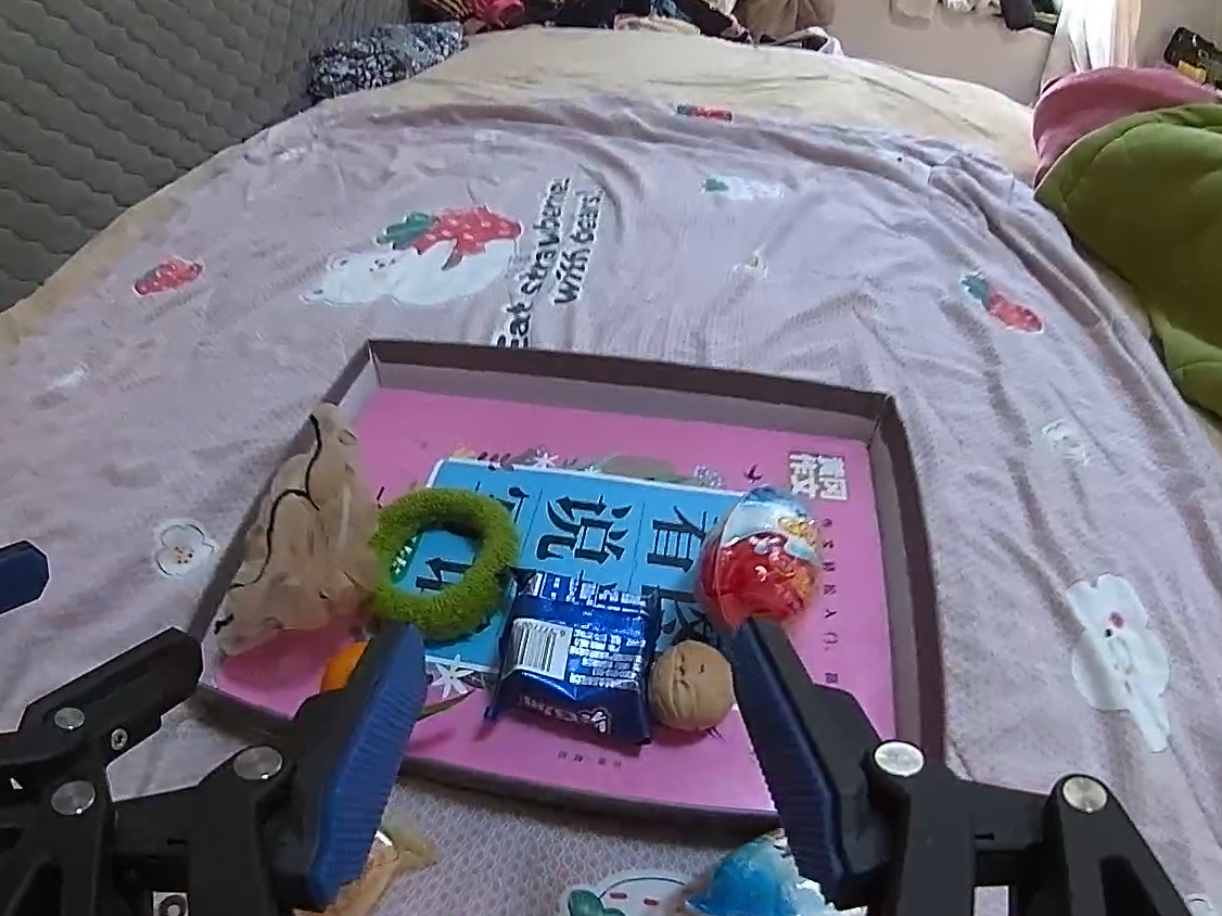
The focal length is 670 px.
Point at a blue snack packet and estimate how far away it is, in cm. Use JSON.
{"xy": [580, 641], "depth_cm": 23.8}
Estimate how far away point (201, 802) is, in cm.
6.4
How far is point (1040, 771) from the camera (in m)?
0.204
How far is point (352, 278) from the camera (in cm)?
47.1
